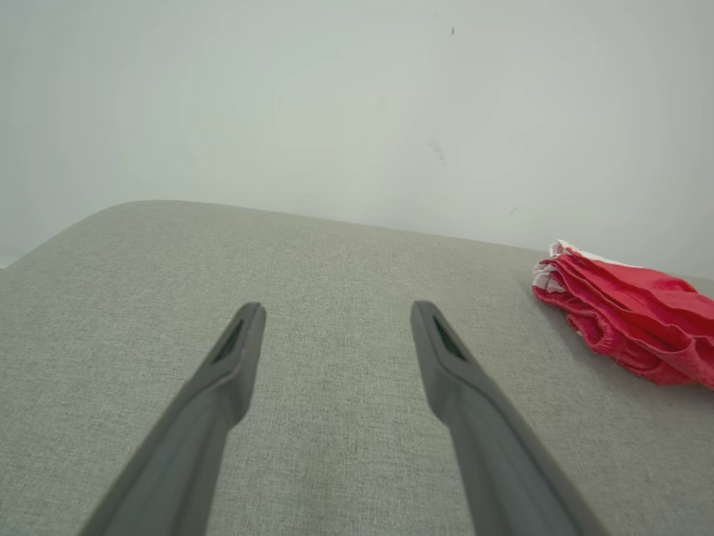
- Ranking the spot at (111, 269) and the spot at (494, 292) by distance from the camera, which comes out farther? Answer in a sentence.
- The more distant is the spot at (494, 292).
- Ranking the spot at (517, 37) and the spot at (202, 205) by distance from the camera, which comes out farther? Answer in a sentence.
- The more distant is the spot at (517, 37).
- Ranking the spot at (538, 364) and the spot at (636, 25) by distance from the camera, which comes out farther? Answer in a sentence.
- The more distant is the spot at (636, 25).
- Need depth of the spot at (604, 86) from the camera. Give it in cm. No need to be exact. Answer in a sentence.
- That's 59 cm.
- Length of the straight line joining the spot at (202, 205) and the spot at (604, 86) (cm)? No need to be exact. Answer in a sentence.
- It comes to 63 cm.
